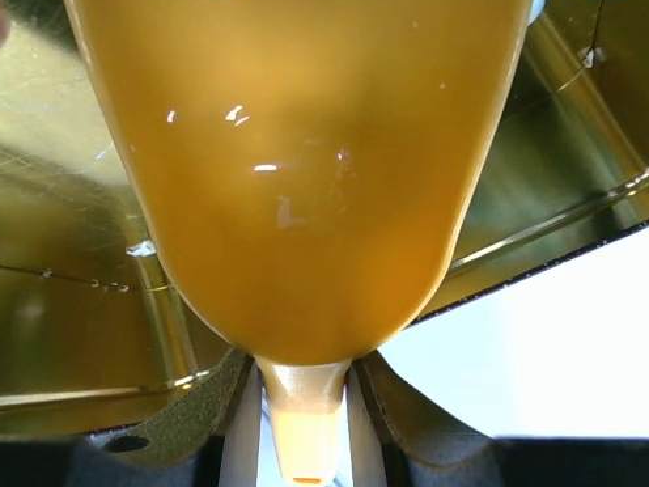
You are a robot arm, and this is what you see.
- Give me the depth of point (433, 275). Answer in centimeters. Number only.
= 11.0
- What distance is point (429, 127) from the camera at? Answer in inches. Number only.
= 3.6
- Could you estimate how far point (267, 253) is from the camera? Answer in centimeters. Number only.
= 10.5
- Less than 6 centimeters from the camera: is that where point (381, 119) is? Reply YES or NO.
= NO
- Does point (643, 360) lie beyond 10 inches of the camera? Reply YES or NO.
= YES
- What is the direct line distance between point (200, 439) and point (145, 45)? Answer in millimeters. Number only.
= 63
